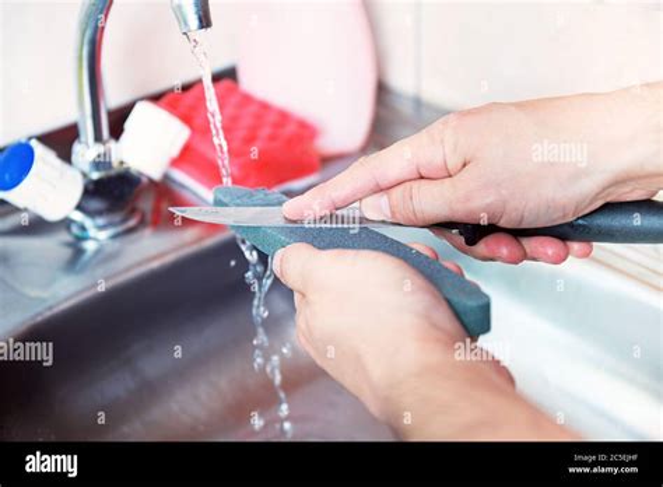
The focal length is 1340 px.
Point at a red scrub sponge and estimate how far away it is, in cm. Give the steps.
Pixel: (246, 139)
Edges: (157, 104), (319, 158)
Apparent size = √((319 − 157)² + (158 − 104)²) = 171 px
Real size ≈ 13.0 cm
Depth = focal length × real size ÷ apparent size = 1340 × 13.0 ÷ 171 = 101.9 cm
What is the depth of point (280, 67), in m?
1.055
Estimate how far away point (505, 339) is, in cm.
99.2
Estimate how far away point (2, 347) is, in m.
0.880
